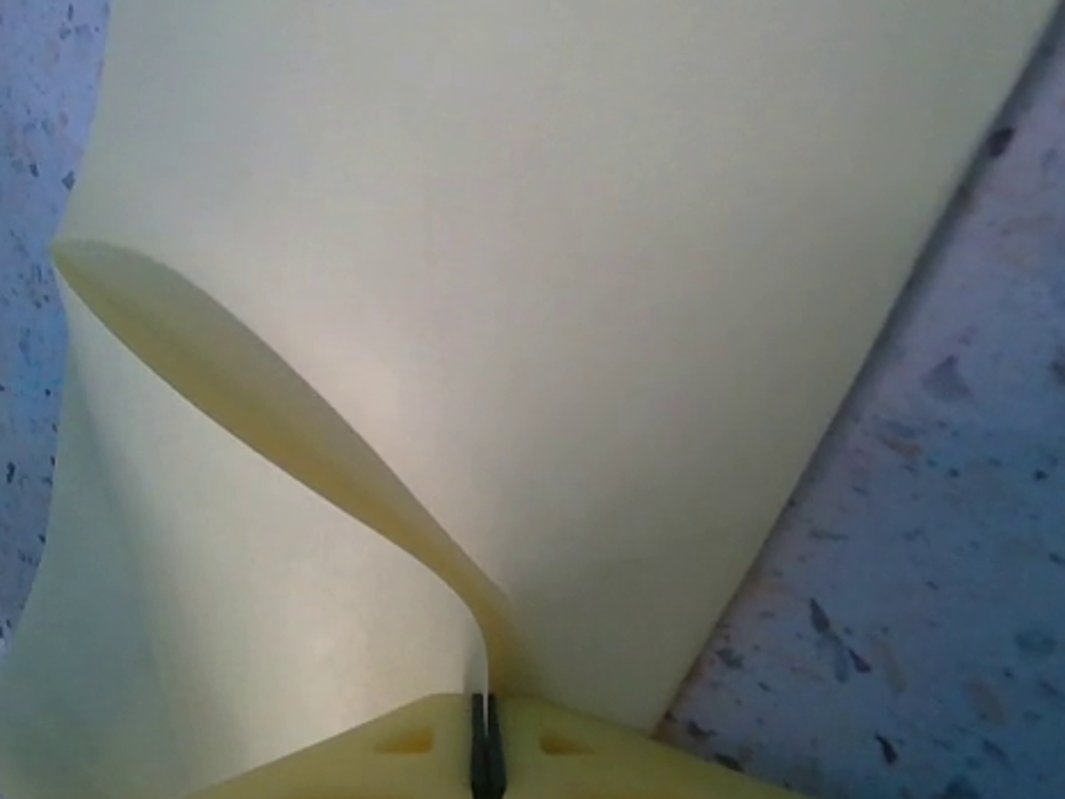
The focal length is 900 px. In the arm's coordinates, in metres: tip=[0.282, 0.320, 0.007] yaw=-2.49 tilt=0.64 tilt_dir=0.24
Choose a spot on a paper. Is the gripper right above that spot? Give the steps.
Paper: pixel (525, 170)
Spot straight below the gripper: (496, 734)
Gap right in the picture: about 0.006 m
Gap up in the picture: about 0.057 m
Picture right, in the arm's axes = (cos(yaw), sin(yaw)) = (cos(-2.49), sin(-2.49)) = (-0.795, -0.606)
Picture up, in the arm's axes = (-sin(yaw), cos(yaw)) = (0.606, -0.795)
Move = gap right * picture right + gap up * picture up = 0.006 * (-0.795, -0.606) + 0.057 * (0.606, -0.795) = (0.030, -0.049) m
Target = tip + move = (0.282, 0.320) + (0.030, -0.049) = (0.312, 0.271) m
Distance to move = sqrt(0.030^2 + (-0.049)^2) = 0.057 m
Lined up (within 0.02 m)? 0.057 >= 0.02, so no
